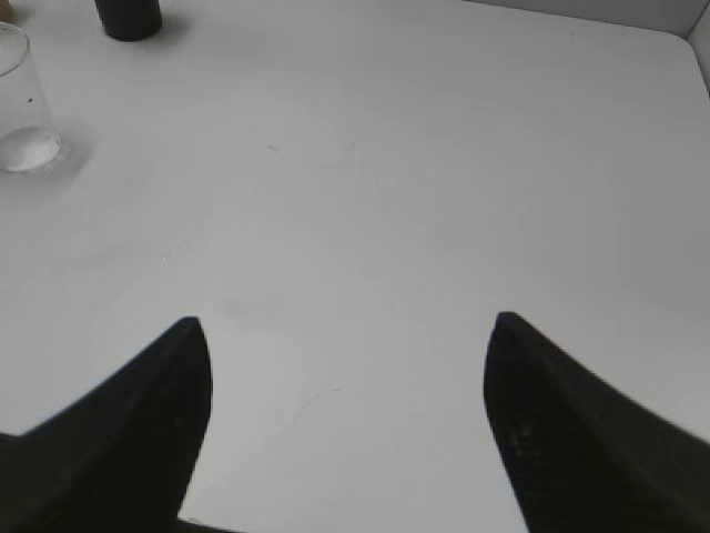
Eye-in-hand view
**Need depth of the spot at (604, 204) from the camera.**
Somewhere near 45.4 cm.

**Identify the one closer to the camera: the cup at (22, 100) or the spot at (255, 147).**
That would be the cup at (22, 100).

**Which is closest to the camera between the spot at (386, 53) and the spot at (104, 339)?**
Going with the spot at (104, 339).

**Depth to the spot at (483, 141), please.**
Maybe 49.1 cm.

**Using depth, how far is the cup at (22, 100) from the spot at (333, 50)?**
Roughly 28.7 cm in a straight line.

